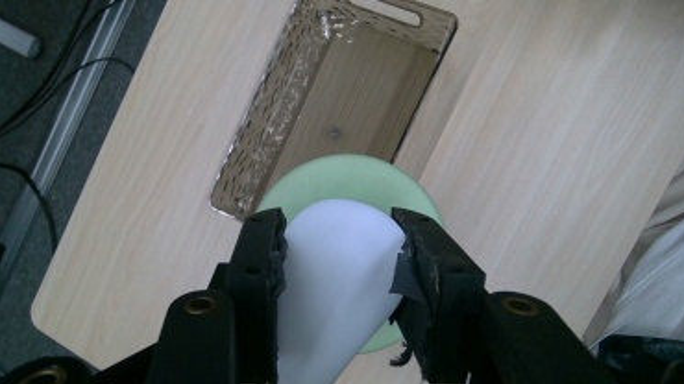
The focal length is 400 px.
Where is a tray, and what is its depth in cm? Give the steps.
Position in the image: (352, 69)
Opposite edges: (262, 79), (400, 142)
Apparent size = √((400 − 262)² + (142 − 79)²) = 152 px
Real size ≈ 16.7 cm
Depth = focal length × real size ÷ apparent size = 400 × 16.7 ÷ 152 = 43.9 cm
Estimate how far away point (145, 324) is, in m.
0.508
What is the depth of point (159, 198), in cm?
50.4
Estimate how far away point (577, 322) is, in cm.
41.6
